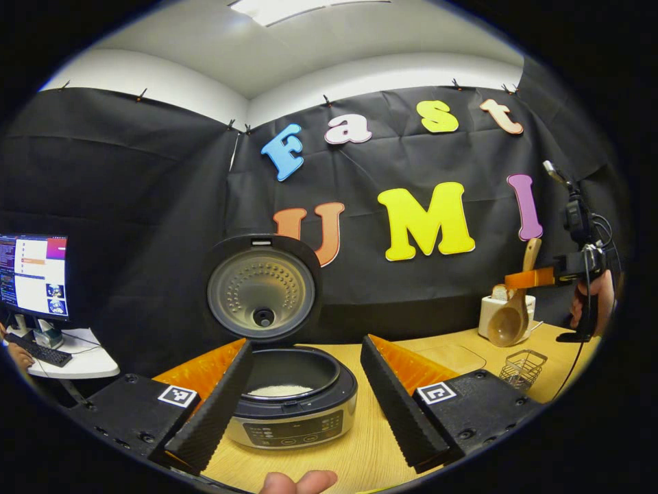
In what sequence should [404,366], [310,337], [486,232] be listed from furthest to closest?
[310,337], [486,232], [404,366]

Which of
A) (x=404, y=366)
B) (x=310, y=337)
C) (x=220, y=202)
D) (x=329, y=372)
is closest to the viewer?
(x=404, y=366)

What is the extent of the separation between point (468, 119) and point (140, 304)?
1.601m

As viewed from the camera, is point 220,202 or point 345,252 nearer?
point 345,252

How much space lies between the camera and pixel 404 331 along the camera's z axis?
691 mm

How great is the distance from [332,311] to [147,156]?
3.490 feet

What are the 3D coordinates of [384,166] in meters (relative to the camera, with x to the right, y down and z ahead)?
(0.219, -0.348, 0.765)

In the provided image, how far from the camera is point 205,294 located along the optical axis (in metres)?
0.310

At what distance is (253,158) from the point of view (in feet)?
3.312

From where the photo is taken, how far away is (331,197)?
2.772 feet

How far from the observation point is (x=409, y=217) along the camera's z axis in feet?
2.334

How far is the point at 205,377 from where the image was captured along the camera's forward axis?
0.080 m

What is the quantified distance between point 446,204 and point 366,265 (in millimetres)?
376

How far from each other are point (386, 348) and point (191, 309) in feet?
2.963

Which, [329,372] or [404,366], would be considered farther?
[329,372]

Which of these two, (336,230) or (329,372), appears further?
(336,230)

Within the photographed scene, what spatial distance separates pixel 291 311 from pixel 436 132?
2.907ft

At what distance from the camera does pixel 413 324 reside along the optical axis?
0.683 meters

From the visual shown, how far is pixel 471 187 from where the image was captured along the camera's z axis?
0.635m

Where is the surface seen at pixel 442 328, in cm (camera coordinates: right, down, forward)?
(41.5, 32.9, 65.9)

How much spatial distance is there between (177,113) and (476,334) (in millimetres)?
1685

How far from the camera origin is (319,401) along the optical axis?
192 millimetres

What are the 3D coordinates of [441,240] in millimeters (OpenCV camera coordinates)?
(383, -26, 669)
